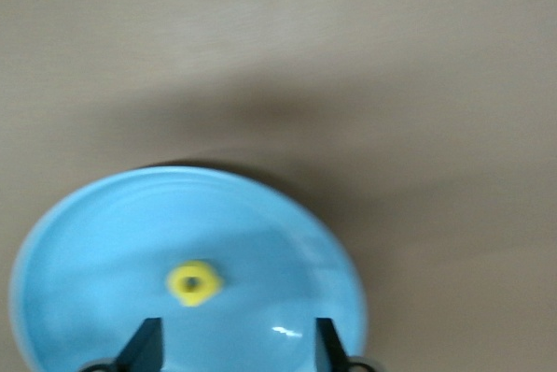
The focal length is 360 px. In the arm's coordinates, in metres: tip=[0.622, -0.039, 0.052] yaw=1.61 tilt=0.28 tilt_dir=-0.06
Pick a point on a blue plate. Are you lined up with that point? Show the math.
Blue plate: pixel (95, 263)
Spot straight below the gripper: (246, 271)
Offset right in the image ~ -0.087 m
Offset up in the image ~ 0.007 m
Image right, in the arm's axes = (cos(yaw), sin(yaw)) = (cos(1.61), sin(1.61)) = (-0.039, 0.999)
Image up, in the arm's axes = (-sin(yaw), cos(yaw)) = (-0.999, -0.039)
Move = offset right * image right + offset up * image up = -0.087 * (-0.039, 0.999) + 0.007 * (-0.999, -0.039) = (-0.004, -0.087) m
Target = tip + move = (0.622, -0.039) + (-0.004, -0.087) = (0.618, -0.126) m
Length of the move = sqrt((-0.004)**2 + (-0.087)**2) = 0.087 m
Lined up (within 0.02 m)? 0.087 >= 0.02, so no
